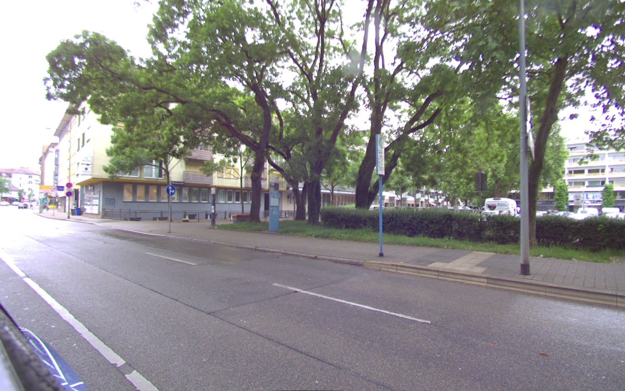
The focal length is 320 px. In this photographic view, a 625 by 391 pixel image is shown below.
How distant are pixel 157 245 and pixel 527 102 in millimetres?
12733

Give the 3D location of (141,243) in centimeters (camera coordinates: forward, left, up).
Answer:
(1322, 675, -194)

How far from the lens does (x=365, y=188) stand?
70.5 feet

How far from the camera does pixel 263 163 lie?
20640mm

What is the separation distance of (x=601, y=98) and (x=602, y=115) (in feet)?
2.28

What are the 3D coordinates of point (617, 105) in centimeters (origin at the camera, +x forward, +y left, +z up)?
(1200, -1146, 321)

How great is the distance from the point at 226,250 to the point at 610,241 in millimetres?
12458

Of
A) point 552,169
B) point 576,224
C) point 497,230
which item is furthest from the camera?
point 552,169

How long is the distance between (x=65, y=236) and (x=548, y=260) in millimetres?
19532

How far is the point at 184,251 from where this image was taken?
11198 millimetres

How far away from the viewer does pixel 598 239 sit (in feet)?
34.1

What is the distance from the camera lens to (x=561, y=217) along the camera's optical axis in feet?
36.7

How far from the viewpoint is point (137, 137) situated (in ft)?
73.6

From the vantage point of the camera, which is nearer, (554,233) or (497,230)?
(554,233)

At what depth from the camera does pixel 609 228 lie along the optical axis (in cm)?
1018

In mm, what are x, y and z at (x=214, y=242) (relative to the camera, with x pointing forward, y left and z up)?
(13478, 3862, -1940)

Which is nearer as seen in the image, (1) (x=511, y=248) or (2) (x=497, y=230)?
(1) (x=511, y=248)

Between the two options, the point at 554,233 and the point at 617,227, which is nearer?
the point at 617,227

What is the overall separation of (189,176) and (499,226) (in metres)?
32.7

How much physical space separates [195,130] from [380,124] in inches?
531

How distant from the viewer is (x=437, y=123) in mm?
23237

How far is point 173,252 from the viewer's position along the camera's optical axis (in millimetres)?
10635

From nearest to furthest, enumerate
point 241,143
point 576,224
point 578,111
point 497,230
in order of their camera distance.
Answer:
point 576,224 → point 497,230 → point 578,111 → point 241,143
